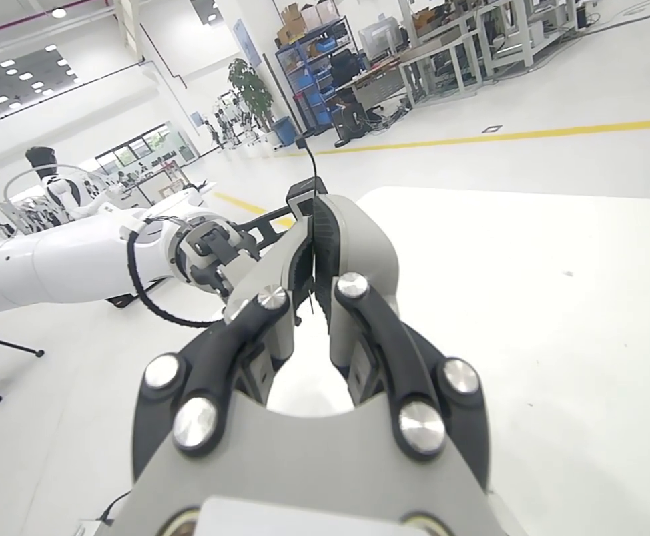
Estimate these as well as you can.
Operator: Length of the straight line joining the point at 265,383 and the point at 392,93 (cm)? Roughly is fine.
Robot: 445
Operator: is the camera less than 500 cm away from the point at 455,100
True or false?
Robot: true
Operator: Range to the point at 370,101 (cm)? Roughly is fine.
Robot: 371
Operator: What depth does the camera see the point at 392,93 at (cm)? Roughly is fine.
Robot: 371
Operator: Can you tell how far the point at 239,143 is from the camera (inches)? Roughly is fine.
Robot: 230
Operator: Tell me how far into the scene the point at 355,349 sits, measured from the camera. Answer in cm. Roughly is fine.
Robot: 9
